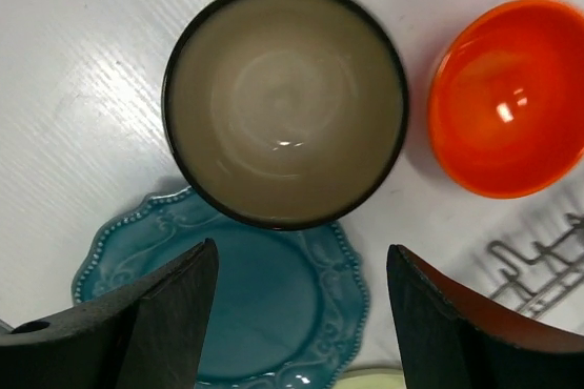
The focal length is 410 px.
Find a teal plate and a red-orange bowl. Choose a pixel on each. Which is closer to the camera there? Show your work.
Teal plate: at (289, 310), depth ≈ 31.1 cm
Red-orange bowl: at (519, 100), depth ≈ 26.3 cm
Depths: 26.3 < 31.1
Answer: red-orange bowl
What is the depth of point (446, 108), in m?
0.26
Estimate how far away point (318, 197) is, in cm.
23.7
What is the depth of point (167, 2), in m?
0.24
